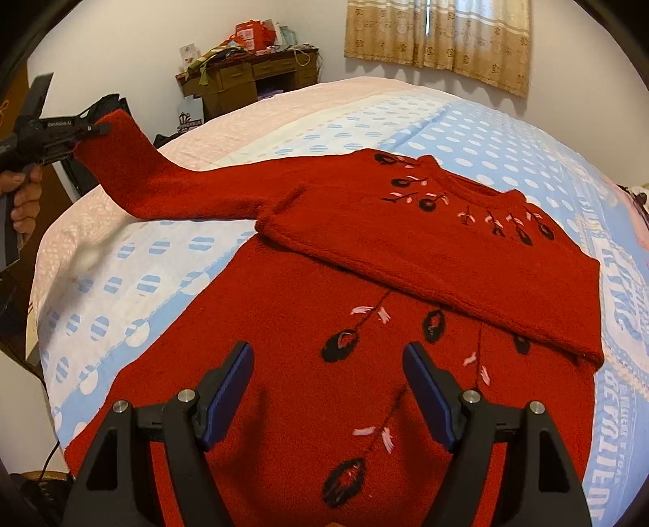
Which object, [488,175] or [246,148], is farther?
[246,148]

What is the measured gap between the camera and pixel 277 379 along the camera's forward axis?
0.474ft

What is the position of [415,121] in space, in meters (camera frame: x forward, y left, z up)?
(0.458, -0.204, 0.361)

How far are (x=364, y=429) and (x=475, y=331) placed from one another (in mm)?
109

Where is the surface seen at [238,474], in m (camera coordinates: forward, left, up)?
(0.103, 0.050, -0.111)

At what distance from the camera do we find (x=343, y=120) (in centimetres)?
46.3

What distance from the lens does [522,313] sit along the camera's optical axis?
0.522 feet

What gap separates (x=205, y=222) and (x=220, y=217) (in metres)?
0.02

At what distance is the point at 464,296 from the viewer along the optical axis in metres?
0.17

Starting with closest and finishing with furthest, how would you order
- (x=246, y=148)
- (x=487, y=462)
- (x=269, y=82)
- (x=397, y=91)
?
(x=487, y=462) → (x=246, y=148) → (x=397, y=91) → (x=269, y=82)

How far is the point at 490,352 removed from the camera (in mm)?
147

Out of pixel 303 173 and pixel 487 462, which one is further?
pixel 303 173

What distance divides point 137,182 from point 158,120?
6.017 ft

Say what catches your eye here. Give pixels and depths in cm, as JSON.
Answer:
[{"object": "red knit sweater", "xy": [308, 292], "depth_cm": 18.7}, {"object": "bed", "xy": [466, 133], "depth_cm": 44.0}, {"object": "sleeve", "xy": [162, 182], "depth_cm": 28.6}]

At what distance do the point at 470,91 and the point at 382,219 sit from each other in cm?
198.1

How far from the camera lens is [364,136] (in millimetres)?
397

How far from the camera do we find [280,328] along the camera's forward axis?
168 mm

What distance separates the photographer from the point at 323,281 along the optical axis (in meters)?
0.19
